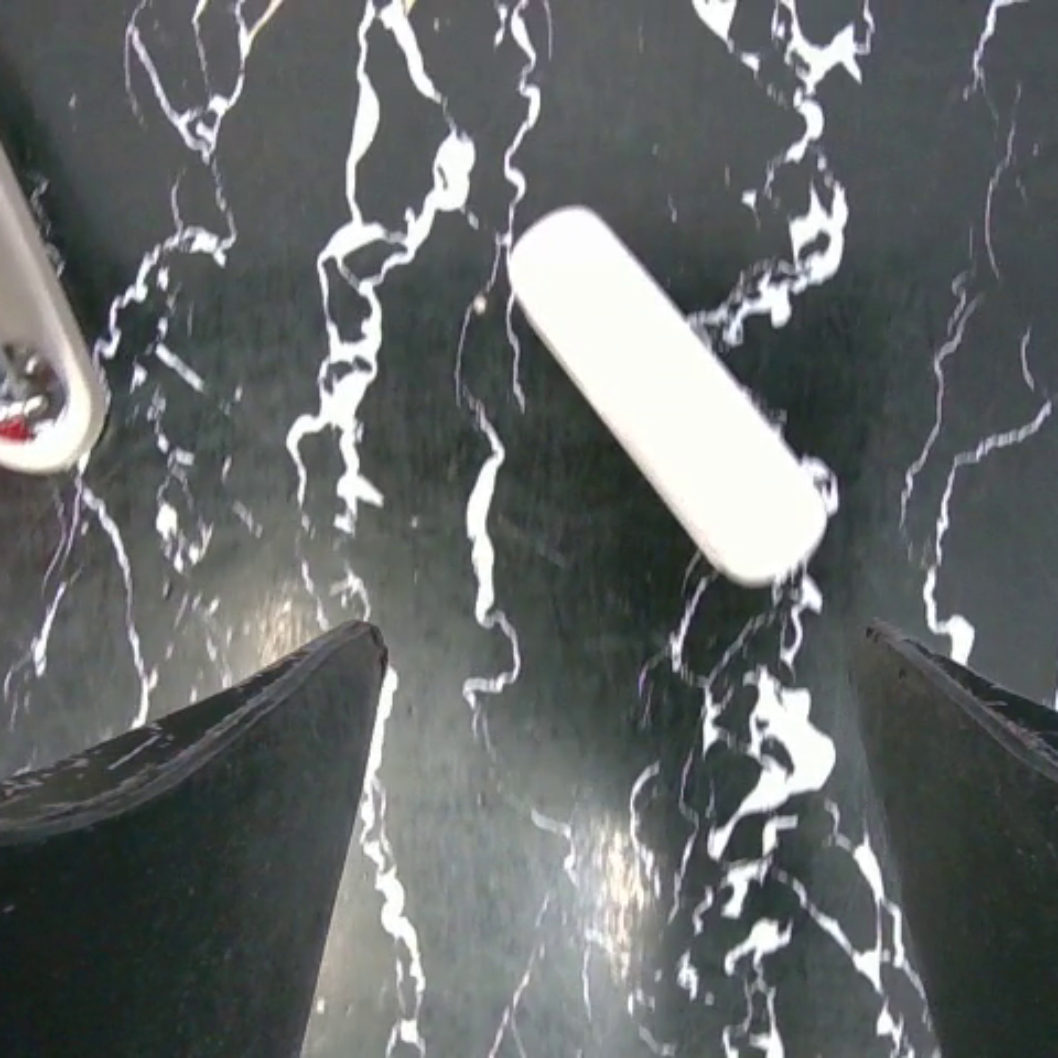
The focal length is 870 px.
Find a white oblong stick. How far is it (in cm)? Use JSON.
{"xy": [710, 452], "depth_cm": 20.5}
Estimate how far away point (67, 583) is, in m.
0.253
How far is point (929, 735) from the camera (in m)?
0.112
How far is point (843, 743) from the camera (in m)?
0.260
